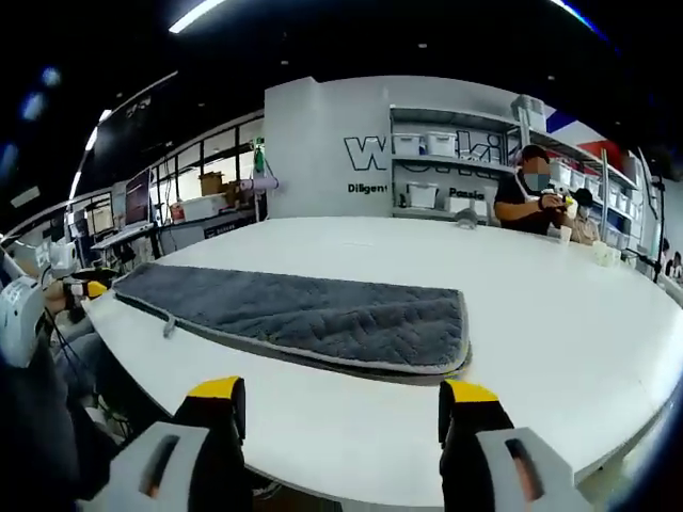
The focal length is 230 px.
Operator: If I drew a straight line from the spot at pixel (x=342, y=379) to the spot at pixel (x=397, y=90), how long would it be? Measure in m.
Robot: 3.160 m
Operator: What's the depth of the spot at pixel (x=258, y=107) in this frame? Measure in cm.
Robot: 285.1 cm
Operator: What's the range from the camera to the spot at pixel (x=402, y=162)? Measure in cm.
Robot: 240.1 cm
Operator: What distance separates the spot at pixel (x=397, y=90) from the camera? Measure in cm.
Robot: 207.7 cm
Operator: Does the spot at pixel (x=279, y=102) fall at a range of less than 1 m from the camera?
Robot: no
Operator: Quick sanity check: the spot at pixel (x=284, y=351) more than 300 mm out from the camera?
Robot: no
